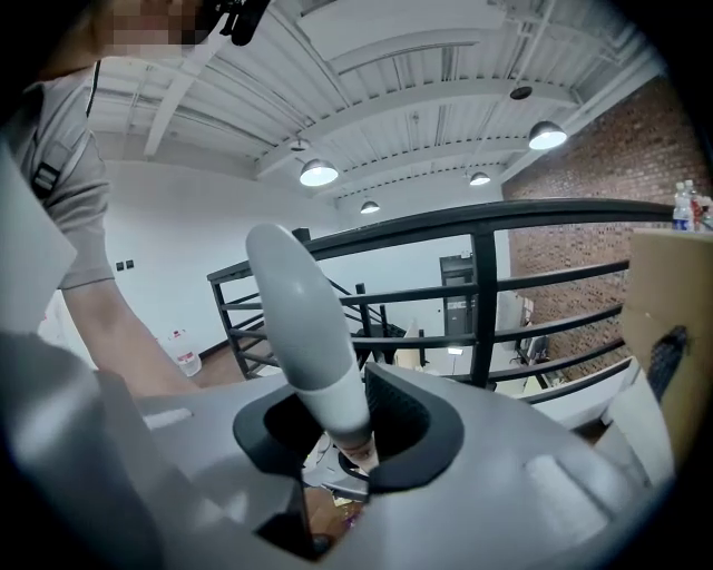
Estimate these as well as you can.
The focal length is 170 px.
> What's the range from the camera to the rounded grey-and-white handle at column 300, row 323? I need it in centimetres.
6.2 centimetres.
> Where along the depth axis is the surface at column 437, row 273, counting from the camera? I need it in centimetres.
534.4 centimetres.
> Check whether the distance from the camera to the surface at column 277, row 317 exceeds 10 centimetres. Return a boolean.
False
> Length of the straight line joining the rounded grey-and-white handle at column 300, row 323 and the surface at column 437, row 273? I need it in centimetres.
602.3 centimetres.
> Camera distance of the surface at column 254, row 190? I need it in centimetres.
268.2 centimetres.
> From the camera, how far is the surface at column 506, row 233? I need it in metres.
4.325 metres.
